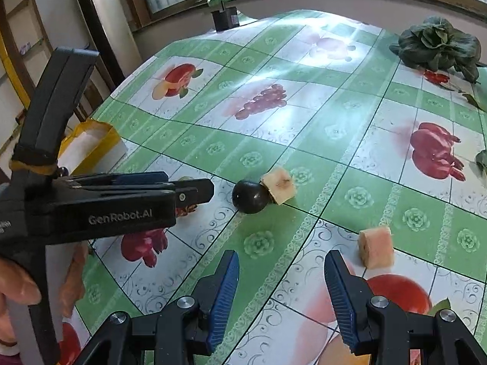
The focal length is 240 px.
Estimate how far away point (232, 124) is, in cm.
26.9
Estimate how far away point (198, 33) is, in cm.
131.8
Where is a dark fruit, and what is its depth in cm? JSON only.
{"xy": [251, 197], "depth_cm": 17.4}
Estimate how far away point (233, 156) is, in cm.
23.3
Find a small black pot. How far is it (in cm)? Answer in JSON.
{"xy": [225, 20], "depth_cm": 42.3}
